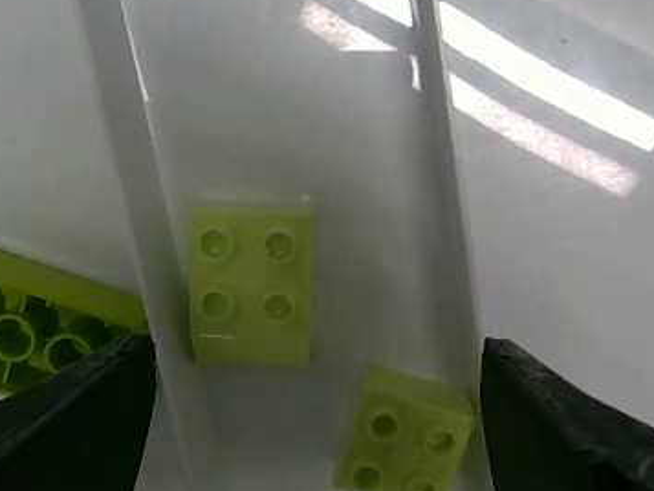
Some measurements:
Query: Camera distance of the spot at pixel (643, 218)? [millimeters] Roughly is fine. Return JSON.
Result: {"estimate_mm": 199}
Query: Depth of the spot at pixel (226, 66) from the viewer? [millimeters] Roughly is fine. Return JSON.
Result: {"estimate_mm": 195}
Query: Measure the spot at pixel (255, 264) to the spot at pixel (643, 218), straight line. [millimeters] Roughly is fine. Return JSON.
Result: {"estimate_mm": 108}
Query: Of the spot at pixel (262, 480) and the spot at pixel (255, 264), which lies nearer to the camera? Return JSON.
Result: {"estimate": "spot at pixel (255, 264)"}
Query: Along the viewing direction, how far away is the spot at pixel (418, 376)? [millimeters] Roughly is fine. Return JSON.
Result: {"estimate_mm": 210}
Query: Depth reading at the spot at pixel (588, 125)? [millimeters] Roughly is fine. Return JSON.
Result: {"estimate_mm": 195}
